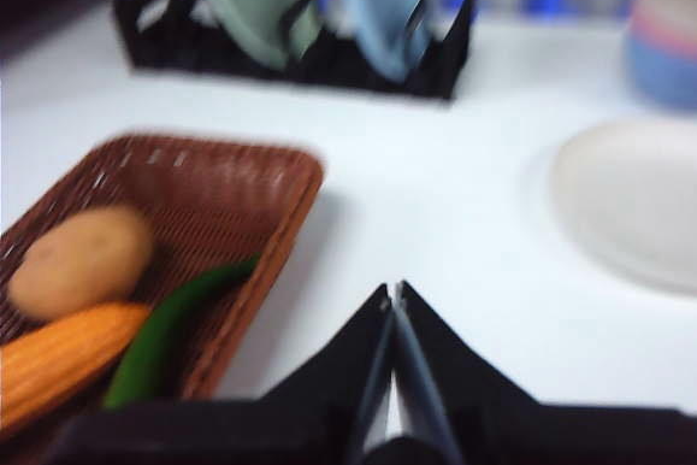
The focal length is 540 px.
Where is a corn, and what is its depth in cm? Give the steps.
Location: (54, 362)
Endpoints: (43, 328), (82, 387)
Apparent size = sqrt((82 - 43)^2 + (387 - 328)^2) = 71 px
Real size ≈ 4.2 cm
Depth = focal length * real size / apparent size = 540 * 4.2 / 71 = 31.9 cm
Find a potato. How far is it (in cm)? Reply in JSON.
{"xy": [89, 260], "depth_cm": 34.5}
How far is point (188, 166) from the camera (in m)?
0.449
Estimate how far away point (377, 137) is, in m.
0.556
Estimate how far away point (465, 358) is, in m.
0.093
